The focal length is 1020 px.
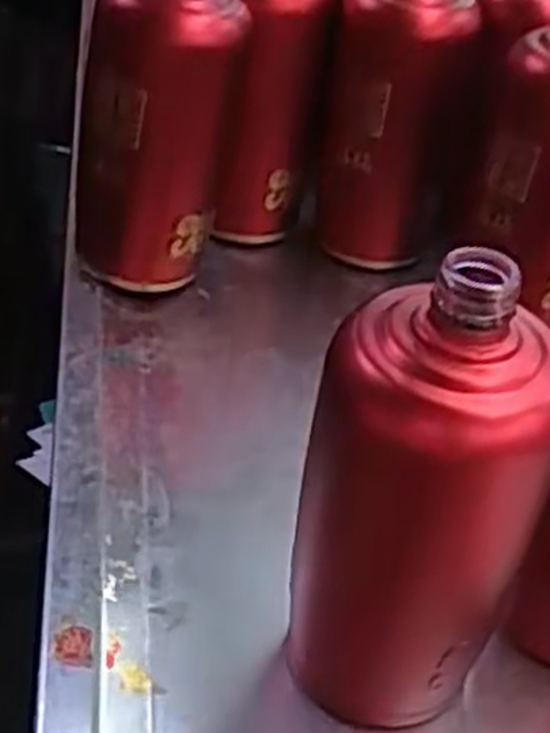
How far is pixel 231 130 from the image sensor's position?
24.39 inches

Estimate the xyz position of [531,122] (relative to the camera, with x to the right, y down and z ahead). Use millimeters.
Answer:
(138, -130, 557)

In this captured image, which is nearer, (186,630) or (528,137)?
(186,630)

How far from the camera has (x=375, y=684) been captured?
0.380m

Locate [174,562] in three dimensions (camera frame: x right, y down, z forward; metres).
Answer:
(-0.046, 0.089, 0.459)

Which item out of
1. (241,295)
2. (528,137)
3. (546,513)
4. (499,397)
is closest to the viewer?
(499,397)

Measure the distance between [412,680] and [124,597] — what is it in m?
0.134

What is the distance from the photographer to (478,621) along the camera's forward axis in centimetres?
36.2

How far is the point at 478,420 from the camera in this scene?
0.307m

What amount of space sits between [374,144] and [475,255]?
336 millimetres

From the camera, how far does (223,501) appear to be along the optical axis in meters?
0.499

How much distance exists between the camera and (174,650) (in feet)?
1.373

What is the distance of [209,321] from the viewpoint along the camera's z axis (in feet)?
2.026

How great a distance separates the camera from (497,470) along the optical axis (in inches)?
12.37

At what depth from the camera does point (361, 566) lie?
0.359 m

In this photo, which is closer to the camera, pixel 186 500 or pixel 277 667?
pixel 277 667

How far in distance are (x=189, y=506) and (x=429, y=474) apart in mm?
195

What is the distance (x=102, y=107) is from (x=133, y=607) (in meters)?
0.290

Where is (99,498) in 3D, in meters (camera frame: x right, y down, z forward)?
(-0.083, 0.063, 0.479)

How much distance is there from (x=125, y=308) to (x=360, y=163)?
0.567 ft

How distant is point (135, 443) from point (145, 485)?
0.034m

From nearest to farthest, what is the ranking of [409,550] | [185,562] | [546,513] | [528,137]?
[409,550], [546,513], [185,562], [528,137]
